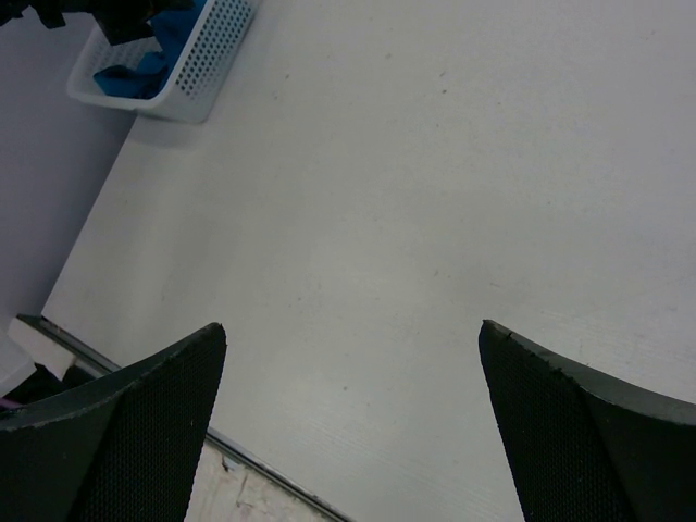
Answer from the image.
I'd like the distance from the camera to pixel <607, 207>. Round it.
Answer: 0.41 meters
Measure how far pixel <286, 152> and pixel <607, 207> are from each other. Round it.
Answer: 0.41 meters
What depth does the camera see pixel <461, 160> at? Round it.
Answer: 0.49 meters
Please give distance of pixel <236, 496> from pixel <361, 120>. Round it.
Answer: 0.48 meters
